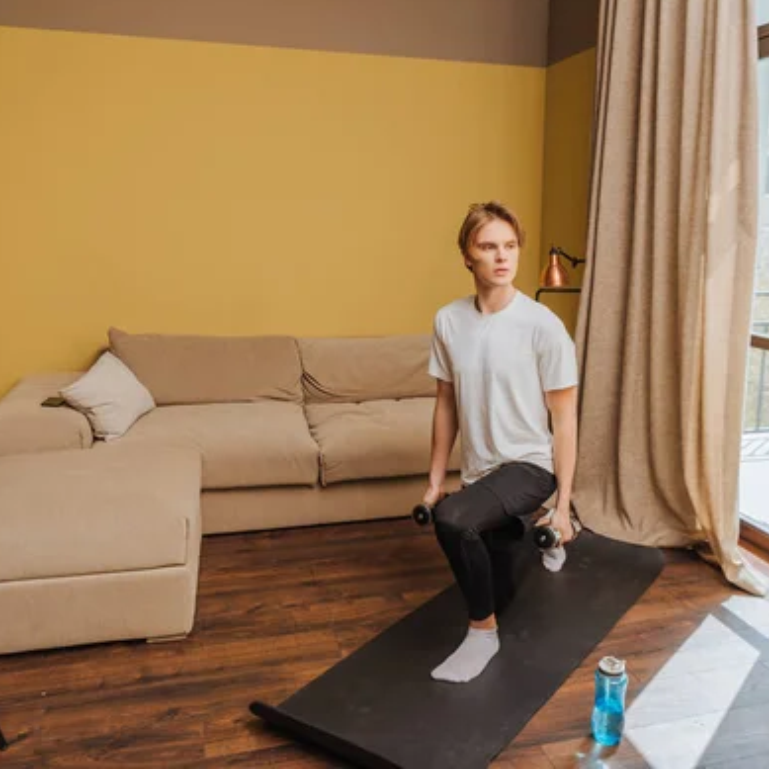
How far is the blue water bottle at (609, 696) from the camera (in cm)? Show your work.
Edges: (613, 656), (605, 747)
Actual span ≈ 23.7 cm
Apparent span = √((613 − 605)² + (747 − 656)²) = 91 px
Focal length ≈ 780 px
Distance from the camera = focal length × actual span / apparent span = 780 × 23.7 / 91 = 203.1 cm
